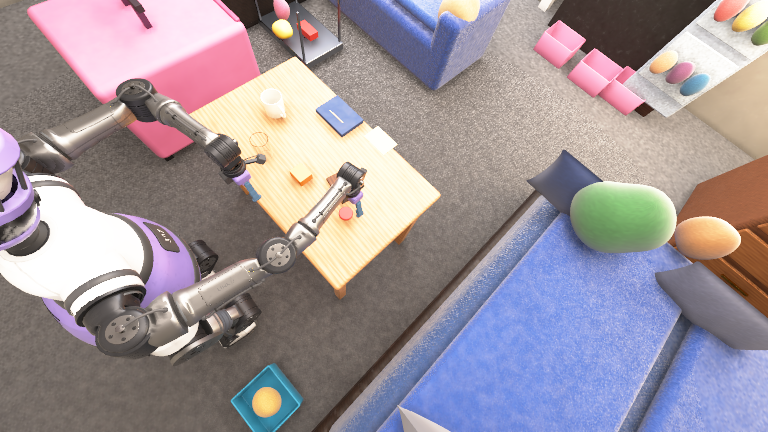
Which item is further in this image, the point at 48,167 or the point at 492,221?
the point at 492,221

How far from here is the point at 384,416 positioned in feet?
3.755

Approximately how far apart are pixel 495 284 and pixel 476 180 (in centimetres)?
101.6

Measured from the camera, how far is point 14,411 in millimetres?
1431

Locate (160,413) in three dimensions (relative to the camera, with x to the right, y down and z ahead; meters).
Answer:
(-1.103, 0.975, 1.496)

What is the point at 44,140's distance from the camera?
74.8 centimetres

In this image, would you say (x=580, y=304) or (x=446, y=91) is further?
(x=446, y=91)

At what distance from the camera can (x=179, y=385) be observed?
1.547 meters

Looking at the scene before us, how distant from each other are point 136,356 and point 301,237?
42.1cm

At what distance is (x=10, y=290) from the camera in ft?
5.262

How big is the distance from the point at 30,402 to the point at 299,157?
176.1 centimetres

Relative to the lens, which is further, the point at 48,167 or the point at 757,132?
the point at 757,132

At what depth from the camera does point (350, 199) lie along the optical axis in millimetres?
1010

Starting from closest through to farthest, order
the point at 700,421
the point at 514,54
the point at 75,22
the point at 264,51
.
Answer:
the point at 700,421 < the point at 75,22 < the point at 264,51 < the point at 514,54

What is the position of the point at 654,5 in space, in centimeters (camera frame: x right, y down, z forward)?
(207.9, -161.8, 233.0)

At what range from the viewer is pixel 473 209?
2.120 meters

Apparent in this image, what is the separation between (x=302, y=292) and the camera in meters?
1.782

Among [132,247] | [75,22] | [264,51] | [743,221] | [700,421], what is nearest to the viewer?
[132,247]

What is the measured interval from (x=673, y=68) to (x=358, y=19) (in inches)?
94.24

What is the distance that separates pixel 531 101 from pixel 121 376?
10.787 feet

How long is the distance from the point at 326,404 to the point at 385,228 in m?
1.060

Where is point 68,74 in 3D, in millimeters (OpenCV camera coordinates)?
(-2192, -983, 2106)

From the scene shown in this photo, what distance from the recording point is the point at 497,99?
251.7cm
